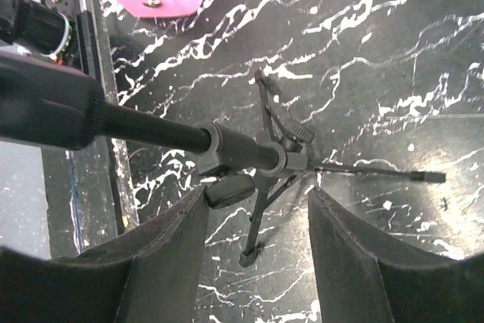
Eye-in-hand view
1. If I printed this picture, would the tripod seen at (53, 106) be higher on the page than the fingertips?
yes
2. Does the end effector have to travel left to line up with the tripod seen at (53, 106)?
yes
